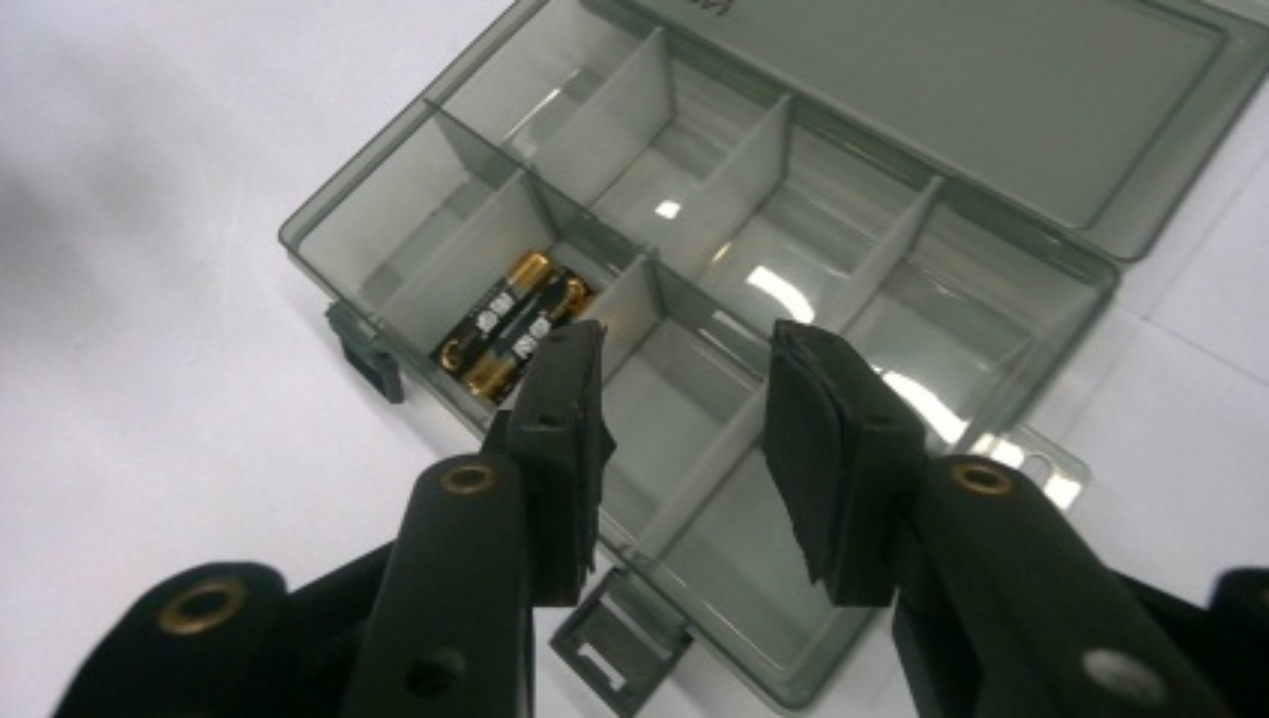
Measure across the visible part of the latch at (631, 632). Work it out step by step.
Physical span ~ 2.6 cm
Edges: (587, 682), (659, 602)
Span in pixels = sqrt((659 - 587)**2 + (682 - 602)**2) = 108 px
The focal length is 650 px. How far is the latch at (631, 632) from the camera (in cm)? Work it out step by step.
Distance from the camera = focal length * physical span / span in pixels = 650 * 2.6 / 108 = 15.6 cm
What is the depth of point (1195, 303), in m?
0.188
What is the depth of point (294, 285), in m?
0.242
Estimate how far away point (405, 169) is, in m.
0.219
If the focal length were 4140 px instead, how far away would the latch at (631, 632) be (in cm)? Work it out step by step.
Distance from the camera = focal length * physical span / span in pixels = 4140 * 2.6 / 108 = 99.7 cm
